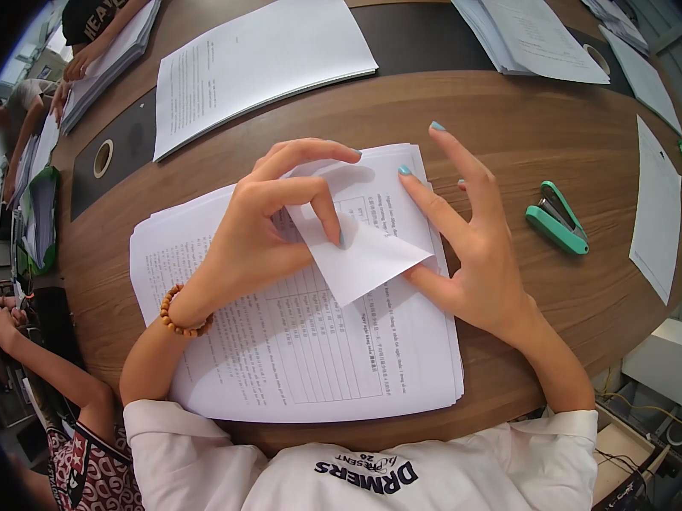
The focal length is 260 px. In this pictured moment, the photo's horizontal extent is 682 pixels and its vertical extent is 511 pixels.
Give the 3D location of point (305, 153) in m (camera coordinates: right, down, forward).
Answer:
(-0.024, -0.068, 0.165)

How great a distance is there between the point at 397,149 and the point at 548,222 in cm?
17.0

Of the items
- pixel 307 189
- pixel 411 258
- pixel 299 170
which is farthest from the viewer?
pixel 299 170

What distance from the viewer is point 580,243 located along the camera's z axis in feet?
0.64

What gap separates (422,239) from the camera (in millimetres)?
189

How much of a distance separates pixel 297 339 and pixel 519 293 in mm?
174

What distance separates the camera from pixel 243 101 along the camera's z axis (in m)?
0.26

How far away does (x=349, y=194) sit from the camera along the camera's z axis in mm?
191

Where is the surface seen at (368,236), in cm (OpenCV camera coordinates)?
(1.8, -1.3, 17.7)

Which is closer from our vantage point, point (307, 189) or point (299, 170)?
point (307, 189)

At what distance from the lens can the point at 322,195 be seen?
0.502ft

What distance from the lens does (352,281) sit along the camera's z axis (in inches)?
6.63

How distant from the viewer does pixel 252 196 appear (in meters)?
0.14

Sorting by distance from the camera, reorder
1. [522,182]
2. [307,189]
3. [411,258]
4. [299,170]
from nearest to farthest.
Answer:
[307,189]
[411,258]
[299,170]
[522,182]

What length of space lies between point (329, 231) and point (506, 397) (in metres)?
0.28

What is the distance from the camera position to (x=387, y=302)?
7.46 inches

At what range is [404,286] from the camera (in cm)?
18.9

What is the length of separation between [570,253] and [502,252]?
0.16m

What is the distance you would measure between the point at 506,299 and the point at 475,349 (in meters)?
0.10

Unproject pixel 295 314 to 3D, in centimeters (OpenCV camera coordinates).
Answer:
(-3.5, 4.5, 19.9)

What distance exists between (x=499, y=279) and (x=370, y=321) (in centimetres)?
9.7
